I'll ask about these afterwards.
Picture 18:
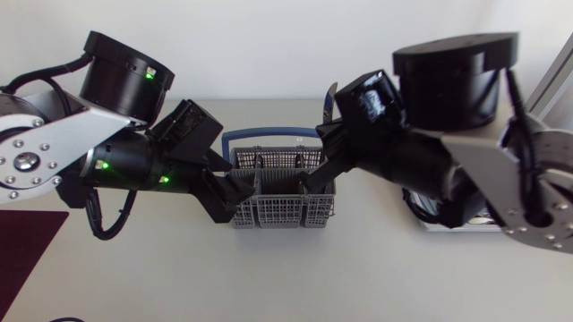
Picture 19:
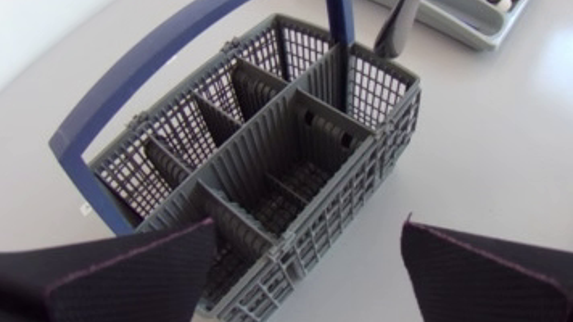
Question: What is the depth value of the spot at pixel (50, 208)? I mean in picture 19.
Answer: roughly 0.369 m

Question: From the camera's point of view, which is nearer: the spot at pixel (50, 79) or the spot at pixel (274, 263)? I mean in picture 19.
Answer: the spot at pixel (274, 263)

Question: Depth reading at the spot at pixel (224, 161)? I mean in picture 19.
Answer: roughly 0.257 m

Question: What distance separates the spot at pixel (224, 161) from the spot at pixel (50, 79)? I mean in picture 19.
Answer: roughly 0.447 m

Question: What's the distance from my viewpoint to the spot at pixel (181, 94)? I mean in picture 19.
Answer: roughly 0.281 m

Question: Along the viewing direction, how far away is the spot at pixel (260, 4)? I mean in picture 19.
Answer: roughly 0.531 m

